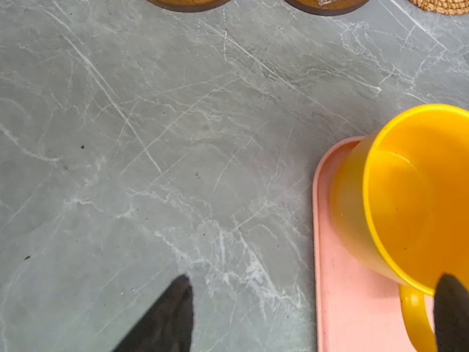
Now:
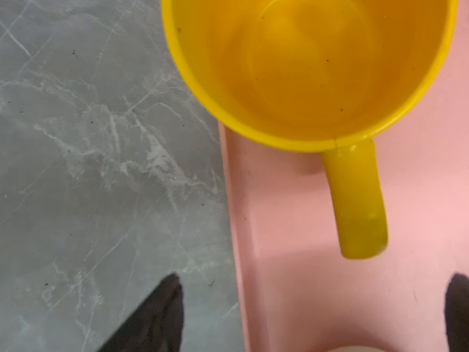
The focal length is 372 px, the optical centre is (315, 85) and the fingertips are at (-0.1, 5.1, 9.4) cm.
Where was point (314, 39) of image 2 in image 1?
[386, 190]
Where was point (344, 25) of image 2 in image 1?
[409, 183]
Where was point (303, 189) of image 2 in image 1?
[372, 311]
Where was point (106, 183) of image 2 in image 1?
[210, 289]
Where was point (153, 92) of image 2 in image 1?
[256, 215]
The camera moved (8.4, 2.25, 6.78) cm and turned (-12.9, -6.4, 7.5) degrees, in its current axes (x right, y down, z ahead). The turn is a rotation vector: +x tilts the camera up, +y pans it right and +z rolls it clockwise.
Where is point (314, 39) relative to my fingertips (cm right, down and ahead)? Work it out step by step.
Same point in image 1: (386, 190)
Lens distortion: small
With the camera's turn undone = (386, 190) rotated by (12.9, 6.4, -7.5) degrees = (435, 93)
Parallax in x = 435 - 314 = 121 px
Pixels from centre = 435 - 315 = 120 px
Depth = (focal length · move right - pixels from centre · move ahead) / parallax = (372 · 8.4 - 120 · 6.78) / 121 = (3124.8 - 813.6) / 121 = 2311.2 / 121 = 19.1 cm
Right of the camera ≈ -0.1 cm
Down from the camera ≈ -2.2 cm
From the fingertips = (right, down, depth) - fingertips = (-0.1, -2.2, 19.1) - (-0.1, 5.1, 9.4) = (0.0, -7.3, 9.7) cm
Between the fingers? no
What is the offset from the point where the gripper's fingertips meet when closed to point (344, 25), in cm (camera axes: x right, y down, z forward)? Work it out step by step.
Same point in image 1: (409, 183)
Lens distortion: small
With the camera's turn undone = (409, 183) rotated by (12.9, 6.4, -7.5) degrees = (458, 83)
Parallax in x = 458 - 344 = 114 px
Pixels from centre = 458 - 315 = 143 px
Depth = (focal length · move right - pixels from centre · move ahead) / parallax = (372 · 8.4 - 143 · 6.78) / 114 = (3124.8 - 969.54) / 114 = 2155.26 / 114 = 18.9 cm
Right of the camera ≈ 1.5 cm
Down from the camera ≈ -2.9 cm
From the fingertips = (right, down, depth) - fingertips = (1.5, -2.9, 18.9) - (-0.1, 5.1, 9.4) = (1.6, -8.0, 9.5) cm
Between the fingers? no
